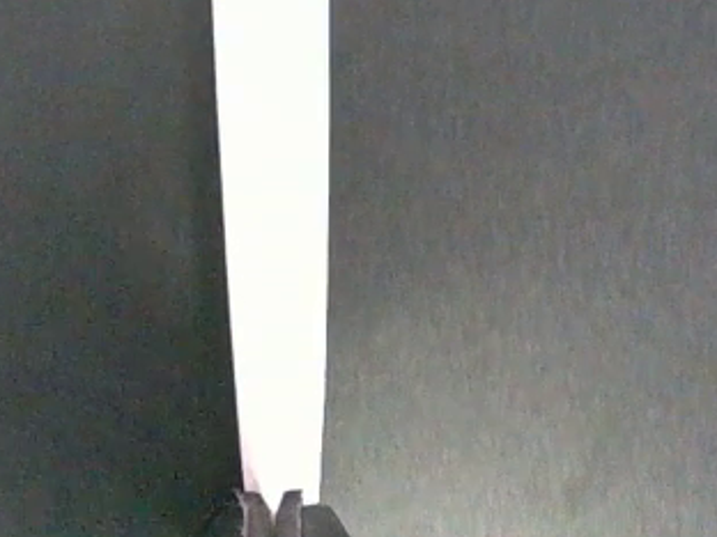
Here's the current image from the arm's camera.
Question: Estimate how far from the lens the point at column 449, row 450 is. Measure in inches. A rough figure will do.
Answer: 4 in

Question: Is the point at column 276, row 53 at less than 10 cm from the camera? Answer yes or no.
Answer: yes

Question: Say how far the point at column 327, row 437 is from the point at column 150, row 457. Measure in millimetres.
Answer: 18 mm

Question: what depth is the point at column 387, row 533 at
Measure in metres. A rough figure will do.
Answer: 0.10 m

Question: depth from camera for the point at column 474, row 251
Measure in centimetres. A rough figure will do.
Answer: 9 cm

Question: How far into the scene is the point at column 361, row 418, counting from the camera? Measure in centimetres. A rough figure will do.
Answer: 9 cm

